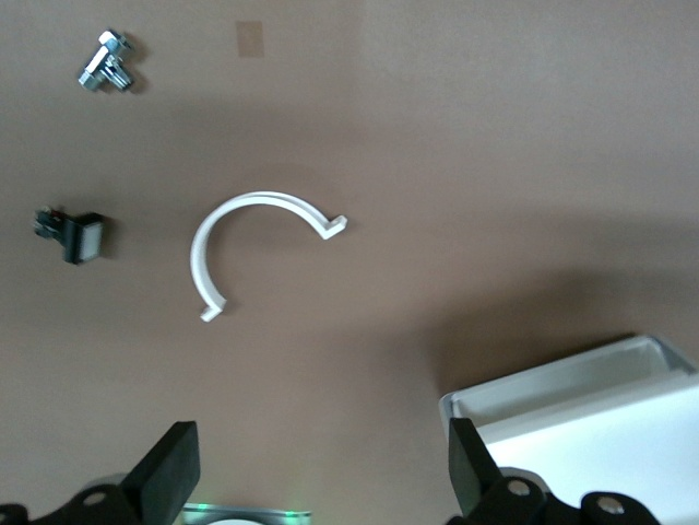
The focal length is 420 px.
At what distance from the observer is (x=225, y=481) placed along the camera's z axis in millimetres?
617

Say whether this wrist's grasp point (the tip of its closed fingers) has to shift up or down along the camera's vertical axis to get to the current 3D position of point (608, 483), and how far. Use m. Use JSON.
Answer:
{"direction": "down", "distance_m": 0.152}

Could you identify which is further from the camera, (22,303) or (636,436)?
(22,303)

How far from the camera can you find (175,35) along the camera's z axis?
1.250ft

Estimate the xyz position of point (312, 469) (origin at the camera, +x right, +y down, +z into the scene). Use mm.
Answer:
(-58, 293, 610)

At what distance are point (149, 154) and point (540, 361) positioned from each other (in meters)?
0.513

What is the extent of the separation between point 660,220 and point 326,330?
0.395m

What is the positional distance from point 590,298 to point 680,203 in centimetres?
13.5

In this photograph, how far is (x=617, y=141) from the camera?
1.395 ft

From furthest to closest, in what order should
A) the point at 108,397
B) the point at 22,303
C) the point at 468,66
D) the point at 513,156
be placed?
the point at 108,397 → the point at 22,303 → the point at 513,156 → the point at 468,66

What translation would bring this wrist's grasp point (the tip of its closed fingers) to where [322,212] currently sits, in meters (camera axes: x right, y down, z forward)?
(-0.022, -0.120, 0.287)

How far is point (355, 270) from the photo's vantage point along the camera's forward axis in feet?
1.575

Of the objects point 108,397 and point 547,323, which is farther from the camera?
point 108,397

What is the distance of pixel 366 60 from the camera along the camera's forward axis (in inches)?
15.42

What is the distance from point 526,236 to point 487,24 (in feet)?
0.710

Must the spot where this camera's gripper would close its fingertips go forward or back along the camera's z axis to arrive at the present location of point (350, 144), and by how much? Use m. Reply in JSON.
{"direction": "forward", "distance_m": 0.259}

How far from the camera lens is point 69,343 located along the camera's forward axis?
515 mm

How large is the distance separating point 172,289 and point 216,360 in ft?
0.351

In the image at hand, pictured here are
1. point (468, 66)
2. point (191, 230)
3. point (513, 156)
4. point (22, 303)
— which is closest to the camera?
point (468, 66)

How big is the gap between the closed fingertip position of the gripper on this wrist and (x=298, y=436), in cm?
45.7

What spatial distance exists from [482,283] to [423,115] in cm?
20.1

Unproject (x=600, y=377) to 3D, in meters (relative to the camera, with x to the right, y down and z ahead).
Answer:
(0.301, 0.135, 0.511)

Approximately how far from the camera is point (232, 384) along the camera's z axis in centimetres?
54.4

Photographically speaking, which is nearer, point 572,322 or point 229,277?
point 229,277

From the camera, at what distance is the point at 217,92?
0.401 metres

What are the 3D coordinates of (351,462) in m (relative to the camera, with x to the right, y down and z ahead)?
(-0.003, 0.279, 0.604)

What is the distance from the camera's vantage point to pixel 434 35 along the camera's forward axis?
38.4cm
